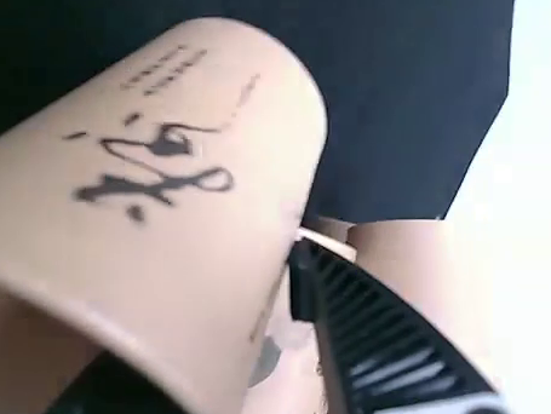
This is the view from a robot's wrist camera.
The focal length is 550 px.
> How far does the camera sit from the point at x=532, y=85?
60.1 cm.
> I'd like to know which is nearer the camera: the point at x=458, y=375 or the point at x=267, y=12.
The point at x=458, y=375.
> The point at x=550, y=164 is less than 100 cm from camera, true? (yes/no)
Yes.
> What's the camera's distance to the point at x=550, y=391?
58.1 cm.
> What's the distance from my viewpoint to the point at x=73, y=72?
14.2 cm.
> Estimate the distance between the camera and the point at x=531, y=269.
59.4 cm.
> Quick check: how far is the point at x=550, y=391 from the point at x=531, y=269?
12.8 cm.
